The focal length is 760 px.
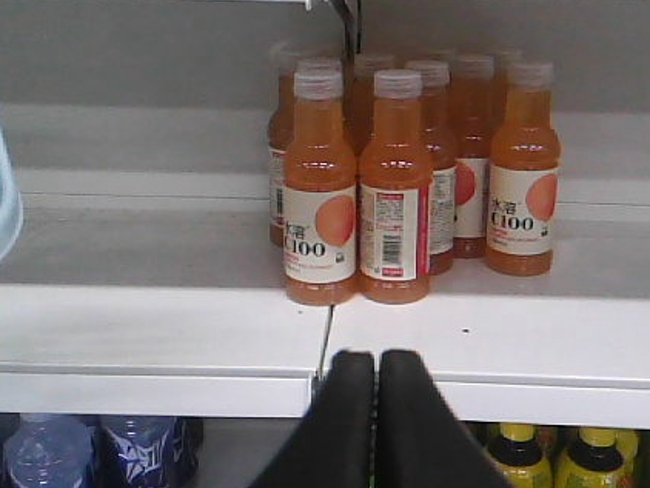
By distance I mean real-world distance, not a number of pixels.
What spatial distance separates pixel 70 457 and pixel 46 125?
1.223ft

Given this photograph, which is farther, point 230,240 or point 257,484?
point 230,240

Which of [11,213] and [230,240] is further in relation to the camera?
[230,240]

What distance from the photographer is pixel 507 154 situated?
67.8 centimetres

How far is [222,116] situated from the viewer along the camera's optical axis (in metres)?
0.849

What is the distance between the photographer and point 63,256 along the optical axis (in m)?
0.768

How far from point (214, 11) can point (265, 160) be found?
16.9 cm

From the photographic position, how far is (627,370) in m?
0.556

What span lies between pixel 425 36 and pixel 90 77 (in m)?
0.367

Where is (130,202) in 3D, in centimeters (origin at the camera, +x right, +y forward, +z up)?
(-22.2, 88.6, 4.8)

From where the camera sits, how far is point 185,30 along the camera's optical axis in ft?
2.688

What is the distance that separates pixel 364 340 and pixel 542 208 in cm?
21.7

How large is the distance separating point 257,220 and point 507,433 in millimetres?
354

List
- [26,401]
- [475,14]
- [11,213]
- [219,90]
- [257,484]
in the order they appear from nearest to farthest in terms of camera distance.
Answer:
[257,484]
[11,213]
[26,401]
[475,14]
[219,90]

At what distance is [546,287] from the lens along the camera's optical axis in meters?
0.687

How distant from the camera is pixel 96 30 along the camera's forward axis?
82.7cm

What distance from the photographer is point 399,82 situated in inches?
23.93

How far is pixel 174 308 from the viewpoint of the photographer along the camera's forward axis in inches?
26.06

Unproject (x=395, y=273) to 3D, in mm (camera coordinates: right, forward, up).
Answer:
(59, 649, -25)

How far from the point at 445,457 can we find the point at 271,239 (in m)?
0.719

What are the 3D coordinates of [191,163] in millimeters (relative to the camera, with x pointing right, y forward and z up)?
(-150, 871, 91)

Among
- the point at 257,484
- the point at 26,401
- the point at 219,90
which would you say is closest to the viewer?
the point at 257,484

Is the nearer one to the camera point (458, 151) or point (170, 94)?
point (458, 151)
